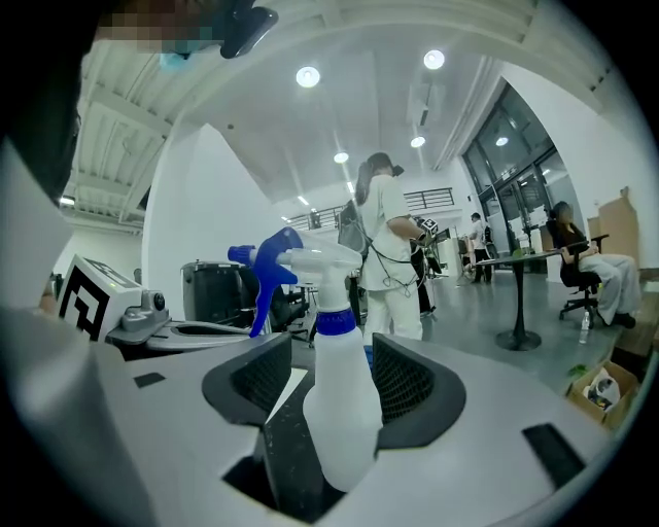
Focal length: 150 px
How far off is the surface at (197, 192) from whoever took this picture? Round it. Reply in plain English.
I'd estimate 1.6 m.
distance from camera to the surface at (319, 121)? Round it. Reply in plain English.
About 3.8 m.
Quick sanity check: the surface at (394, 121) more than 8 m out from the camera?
No
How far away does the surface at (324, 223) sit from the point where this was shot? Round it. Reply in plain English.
It's 6.6 m away.
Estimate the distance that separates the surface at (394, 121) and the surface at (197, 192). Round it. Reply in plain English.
They're about 5.8 m apart.
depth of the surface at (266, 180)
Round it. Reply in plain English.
It's roughly 6.0 m from the lens.
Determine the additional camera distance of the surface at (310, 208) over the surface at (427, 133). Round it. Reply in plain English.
Approximately 2.8 m.
